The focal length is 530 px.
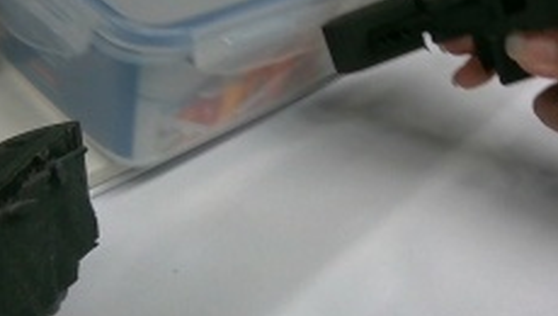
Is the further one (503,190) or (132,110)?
(503,190)

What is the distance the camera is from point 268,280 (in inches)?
8.15

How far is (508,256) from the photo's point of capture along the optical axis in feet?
0.806

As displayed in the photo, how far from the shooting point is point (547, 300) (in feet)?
0.758

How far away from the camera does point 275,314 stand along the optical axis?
19.7 centimetres

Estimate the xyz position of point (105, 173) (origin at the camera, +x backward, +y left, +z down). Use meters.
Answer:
(-0.219, 0.071, 0.006)

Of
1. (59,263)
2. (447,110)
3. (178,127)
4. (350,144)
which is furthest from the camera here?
(447,110)

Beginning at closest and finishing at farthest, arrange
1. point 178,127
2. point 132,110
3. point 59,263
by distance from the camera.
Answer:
point 59,263 < point 132,110 < point 178,127

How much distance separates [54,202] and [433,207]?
0.703 feet

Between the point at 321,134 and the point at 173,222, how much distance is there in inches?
3.89

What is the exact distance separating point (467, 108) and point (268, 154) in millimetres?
151

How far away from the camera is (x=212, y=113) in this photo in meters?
0.233

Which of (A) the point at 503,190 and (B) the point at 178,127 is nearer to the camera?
(B) the point at 178,127

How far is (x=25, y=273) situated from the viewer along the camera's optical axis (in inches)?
2.71

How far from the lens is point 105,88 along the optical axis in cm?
19.8

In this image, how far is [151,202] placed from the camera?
222 millimetres

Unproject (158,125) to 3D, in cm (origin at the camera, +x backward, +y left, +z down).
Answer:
(-21.1, 4.8, -1.3)

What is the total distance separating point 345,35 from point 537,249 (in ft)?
0.459

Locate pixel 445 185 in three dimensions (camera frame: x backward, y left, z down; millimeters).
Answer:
(-274, -87, 14)

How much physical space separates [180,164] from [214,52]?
0.215 ft

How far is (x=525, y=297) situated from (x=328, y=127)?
0.412 ft

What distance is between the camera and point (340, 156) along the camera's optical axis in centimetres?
27.1

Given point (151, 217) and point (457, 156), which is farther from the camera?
point (457, 156)
